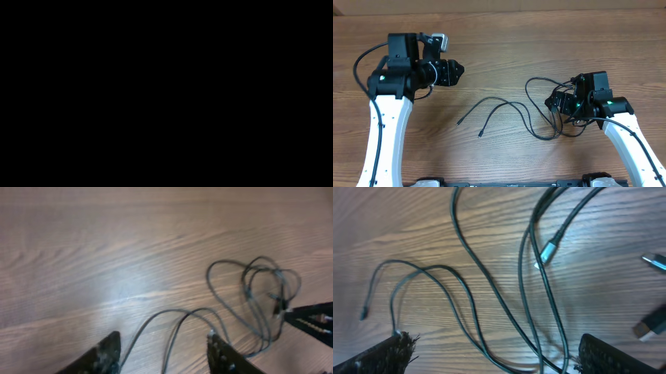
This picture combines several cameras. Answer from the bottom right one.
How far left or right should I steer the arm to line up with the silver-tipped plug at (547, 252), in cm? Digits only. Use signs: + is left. -5.0
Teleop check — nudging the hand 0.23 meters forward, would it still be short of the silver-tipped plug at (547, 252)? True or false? False
